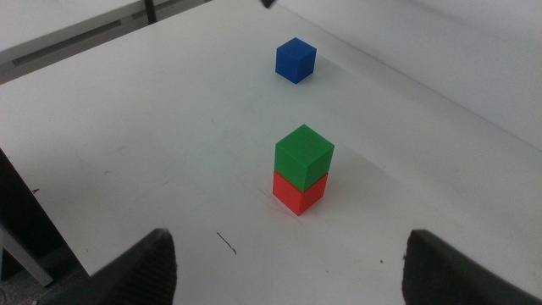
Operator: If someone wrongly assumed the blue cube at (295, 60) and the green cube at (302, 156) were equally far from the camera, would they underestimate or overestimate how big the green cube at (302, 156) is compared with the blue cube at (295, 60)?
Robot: overestimate
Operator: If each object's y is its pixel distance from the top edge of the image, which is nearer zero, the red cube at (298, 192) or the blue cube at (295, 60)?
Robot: the blue cube
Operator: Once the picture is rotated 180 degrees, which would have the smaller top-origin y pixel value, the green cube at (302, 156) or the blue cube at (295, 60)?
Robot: the green cube
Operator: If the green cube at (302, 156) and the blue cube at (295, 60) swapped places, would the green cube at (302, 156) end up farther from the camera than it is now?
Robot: yes
